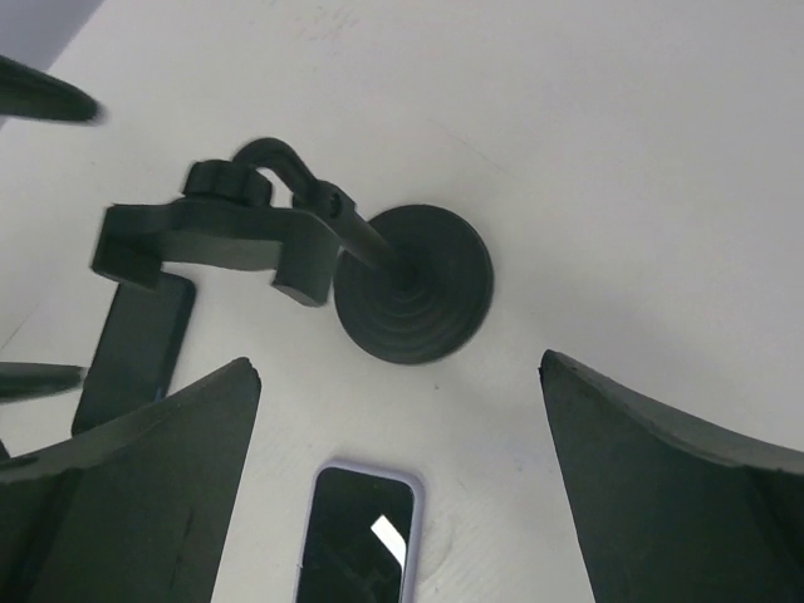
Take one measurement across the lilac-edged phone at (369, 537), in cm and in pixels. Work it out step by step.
True span ≈ 7.6 cm
Edge pixels: (305, 528), (419, 544)
Span in the image = √((419 − 305)² + (544 − 528)²) = 115 px
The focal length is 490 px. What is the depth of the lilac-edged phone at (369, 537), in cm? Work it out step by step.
Distance from the camera = focal length × true span / span in the image = 490 × 7.6 / 115 = 32.4 cm
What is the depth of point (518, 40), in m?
0.36
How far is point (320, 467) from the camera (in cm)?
33.1
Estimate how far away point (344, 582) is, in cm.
30.8
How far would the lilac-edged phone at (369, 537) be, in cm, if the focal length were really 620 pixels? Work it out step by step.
Distance from the camera = focal length × true span / span in the image = 620 × 7.6 / 115 = 41.0 cm
